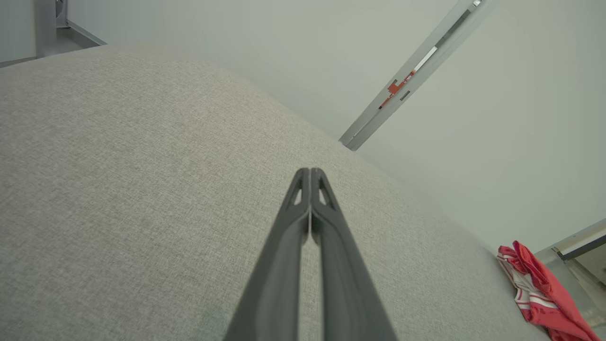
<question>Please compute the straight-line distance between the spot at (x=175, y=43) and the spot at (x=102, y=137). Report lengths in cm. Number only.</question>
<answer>64.3</answer>
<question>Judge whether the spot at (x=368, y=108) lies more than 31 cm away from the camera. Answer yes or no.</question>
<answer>Yes.</answer>
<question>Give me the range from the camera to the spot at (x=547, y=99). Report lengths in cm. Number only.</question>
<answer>63.8</answer>
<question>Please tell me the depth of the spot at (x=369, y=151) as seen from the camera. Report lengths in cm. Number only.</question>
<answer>81.6</answer>
